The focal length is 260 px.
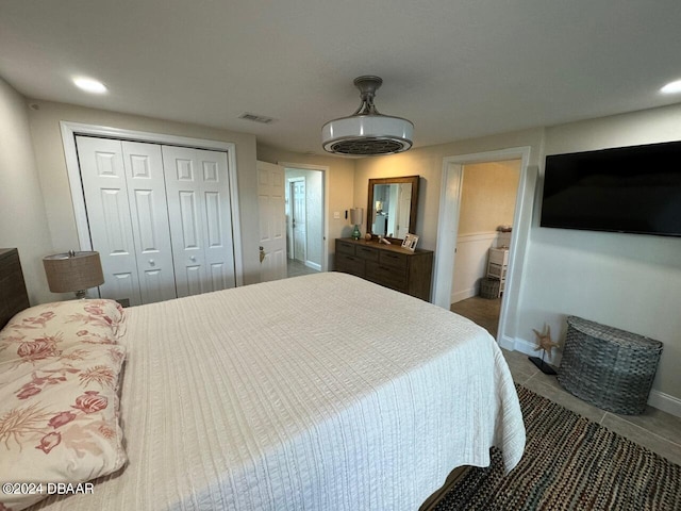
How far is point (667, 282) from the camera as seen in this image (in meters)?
1.94

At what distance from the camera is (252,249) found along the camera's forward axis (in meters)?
3.19

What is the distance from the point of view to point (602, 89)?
1629 mm

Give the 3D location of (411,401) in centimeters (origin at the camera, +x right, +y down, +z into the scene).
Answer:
(27, 57, 102)

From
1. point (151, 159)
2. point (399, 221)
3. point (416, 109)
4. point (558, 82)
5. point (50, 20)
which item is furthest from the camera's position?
point (399, 221)

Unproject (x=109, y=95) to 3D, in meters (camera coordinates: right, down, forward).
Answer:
(-1.65, -1.14, 1.88)

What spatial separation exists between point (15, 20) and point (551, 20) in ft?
7.19

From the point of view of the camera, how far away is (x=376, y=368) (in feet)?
3.55

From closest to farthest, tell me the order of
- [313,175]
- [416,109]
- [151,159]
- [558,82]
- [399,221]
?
1. [558,82]
2. [416,109]
3. [151,159]
4. [399,221]
5. [313,175]

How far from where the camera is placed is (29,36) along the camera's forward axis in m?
1.20

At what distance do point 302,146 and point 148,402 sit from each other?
10.4ft

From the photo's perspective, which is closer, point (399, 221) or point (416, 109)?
point (416, 109)

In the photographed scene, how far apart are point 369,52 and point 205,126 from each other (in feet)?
6.66

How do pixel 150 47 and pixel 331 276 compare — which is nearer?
pixel 150 47

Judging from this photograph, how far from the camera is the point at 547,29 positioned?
110cm

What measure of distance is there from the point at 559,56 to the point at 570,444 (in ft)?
7.47

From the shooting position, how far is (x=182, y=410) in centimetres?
87

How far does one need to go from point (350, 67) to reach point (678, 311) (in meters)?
2.83

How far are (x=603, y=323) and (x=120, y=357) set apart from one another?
3.34m

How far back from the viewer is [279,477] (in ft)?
2.41

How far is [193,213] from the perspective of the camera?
9.05 ft

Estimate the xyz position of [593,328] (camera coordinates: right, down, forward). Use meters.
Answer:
(2.05, 0.59, 2.14)

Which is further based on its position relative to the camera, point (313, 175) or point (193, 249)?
point (313, 175)
